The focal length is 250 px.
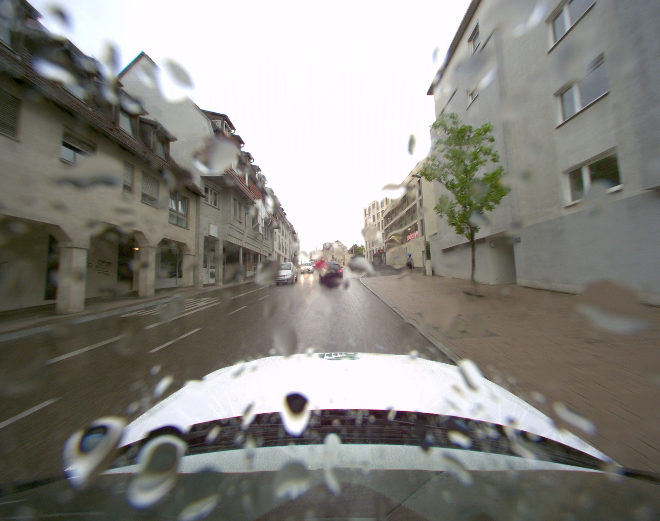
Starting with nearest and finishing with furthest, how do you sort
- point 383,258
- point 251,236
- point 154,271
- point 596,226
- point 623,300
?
point 623,300
point 596,226
point 154,271
point 251,236
point 383,258

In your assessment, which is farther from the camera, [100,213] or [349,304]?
[100,213]

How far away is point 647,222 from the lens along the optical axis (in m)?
6.07

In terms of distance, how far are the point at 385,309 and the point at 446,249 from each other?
37.1ft

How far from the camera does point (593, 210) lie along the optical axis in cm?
731

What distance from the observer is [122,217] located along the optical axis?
10.5 metres

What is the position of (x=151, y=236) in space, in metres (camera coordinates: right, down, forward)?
(-9.03, -1.07, 12.20)

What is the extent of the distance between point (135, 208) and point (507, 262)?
17.9 meters

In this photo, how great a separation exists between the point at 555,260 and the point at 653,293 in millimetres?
2719

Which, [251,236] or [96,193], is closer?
[96,193]

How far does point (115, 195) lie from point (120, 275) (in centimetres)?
581

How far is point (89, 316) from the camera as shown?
8.13 metres

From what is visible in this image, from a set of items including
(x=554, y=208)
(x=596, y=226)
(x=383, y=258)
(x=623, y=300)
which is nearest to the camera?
(x=623, y=300)

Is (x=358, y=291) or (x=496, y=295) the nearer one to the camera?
(x=496, y=295)

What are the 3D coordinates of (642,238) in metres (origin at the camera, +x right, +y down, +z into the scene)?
(7.68, -0.51, 6.16)

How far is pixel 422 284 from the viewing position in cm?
1344

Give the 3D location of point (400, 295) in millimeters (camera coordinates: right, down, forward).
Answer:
(2693, 1472, 10116)

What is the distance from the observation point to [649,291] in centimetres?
606

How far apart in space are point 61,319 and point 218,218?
11.3 m

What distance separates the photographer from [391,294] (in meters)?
10.7

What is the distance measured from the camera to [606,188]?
704 centimetres

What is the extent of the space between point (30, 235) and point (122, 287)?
192 inches

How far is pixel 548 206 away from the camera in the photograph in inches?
348
